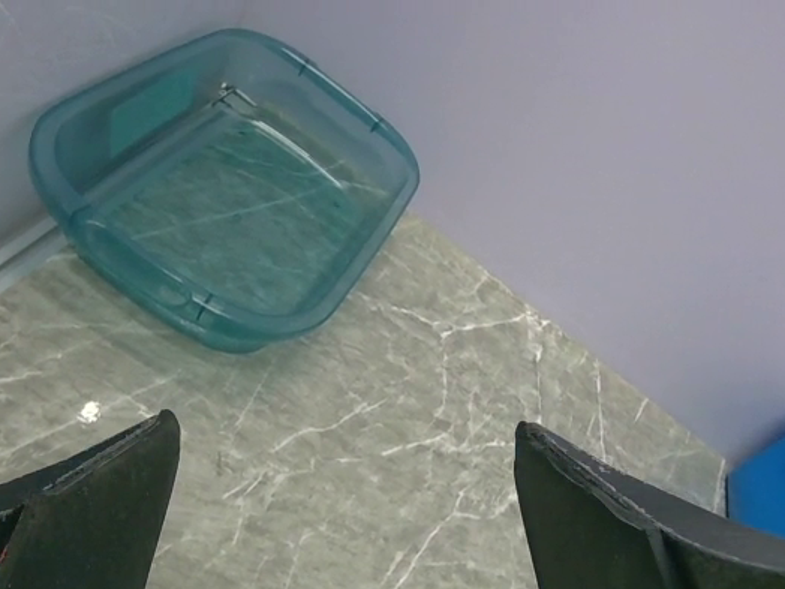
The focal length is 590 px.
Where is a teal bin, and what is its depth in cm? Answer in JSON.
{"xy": [217, 179], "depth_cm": 58.6}
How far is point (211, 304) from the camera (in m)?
0.396
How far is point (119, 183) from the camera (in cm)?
51.8
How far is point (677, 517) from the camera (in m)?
0.086
